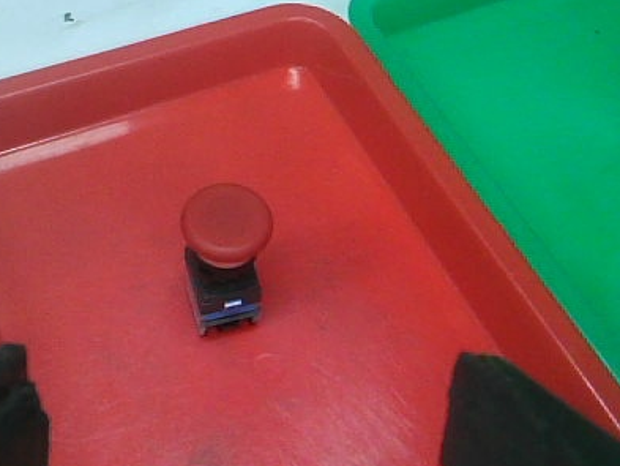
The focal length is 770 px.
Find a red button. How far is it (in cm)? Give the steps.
Position in the image: (224, 221)
Endpoints: (195, 192), (256, 254)
Span in the image = sqrt((256 - 195)**2 + (254 - 192)**2) = 87 px
True span ~ 3.7 cm
Depth = focal length * true span / span in the image = 770 * 3.7 / 87 = 32.7 cm
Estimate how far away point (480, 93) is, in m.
0.469
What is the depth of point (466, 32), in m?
0.498
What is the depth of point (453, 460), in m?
0.110
